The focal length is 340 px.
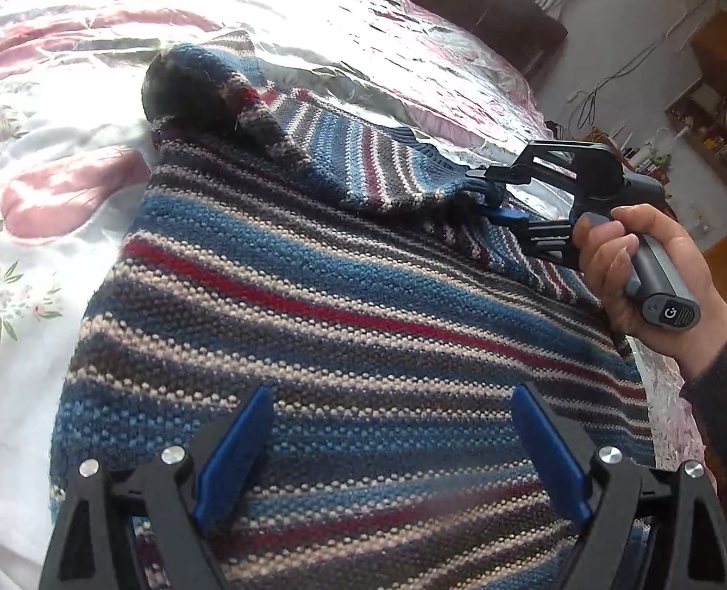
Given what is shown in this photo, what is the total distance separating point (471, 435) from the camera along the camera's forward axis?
0.550 ft

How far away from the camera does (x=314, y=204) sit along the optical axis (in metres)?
0.218

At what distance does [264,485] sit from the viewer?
105mm

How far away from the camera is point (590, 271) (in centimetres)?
20.9

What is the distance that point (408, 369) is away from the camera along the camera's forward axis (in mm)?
175

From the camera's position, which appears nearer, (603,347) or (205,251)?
(205,251)

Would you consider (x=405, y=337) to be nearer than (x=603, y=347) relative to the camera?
Yes

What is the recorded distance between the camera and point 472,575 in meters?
0.113

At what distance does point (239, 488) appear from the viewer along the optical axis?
0.264 feet

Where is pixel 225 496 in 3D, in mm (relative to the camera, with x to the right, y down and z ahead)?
(-38, 53, 72)

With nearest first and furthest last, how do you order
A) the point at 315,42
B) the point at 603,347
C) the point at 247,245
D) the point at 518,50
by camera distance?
the point at 247,245, the point at 603,347, the point at 315,42, the point at 518,50

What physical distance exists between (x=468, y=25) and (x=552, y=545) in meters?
1.851

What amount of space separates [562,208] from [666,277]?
0.432m

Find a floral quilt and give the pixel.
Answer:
(16, 248)

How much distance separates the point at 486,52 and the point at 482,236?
4.207ft

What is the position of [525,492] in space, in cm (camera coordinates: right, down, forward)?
(9.3, 11.7, 15.6)

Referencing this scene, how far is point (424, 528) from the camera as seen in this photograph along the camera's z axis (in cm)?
12.2

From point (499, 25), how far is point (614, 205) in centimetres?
166.8
